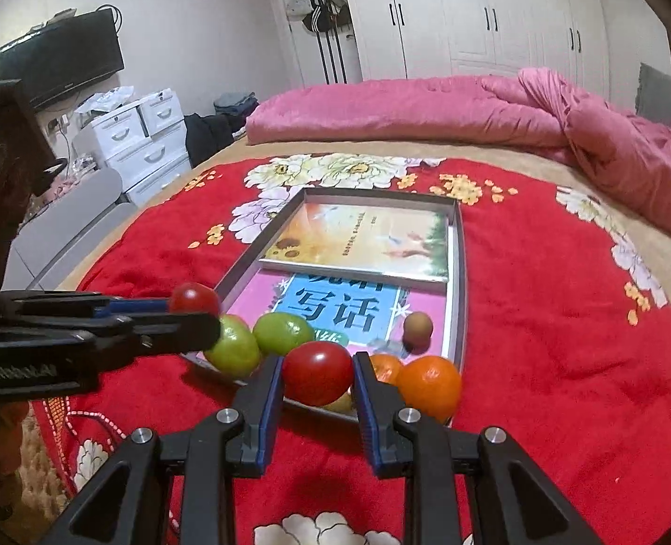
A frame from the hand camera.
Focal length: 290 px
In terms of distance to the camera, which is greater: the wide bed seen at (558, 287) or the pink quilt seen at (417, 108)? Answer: The more distant is the pink quilt.
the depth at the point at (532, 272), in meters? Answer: Approximately 0.261 m.
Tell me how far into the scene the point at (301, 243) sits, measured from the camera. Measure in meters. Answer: About 0.342 m from the camera.
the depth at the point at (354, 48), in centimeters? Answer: 244.1 cm, roughly.
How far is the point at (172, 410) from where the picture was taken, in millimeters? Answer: The point at (172, 410) sits about 199 mm away.
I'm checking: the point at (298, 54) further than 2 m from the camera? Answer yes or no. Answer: Yes.
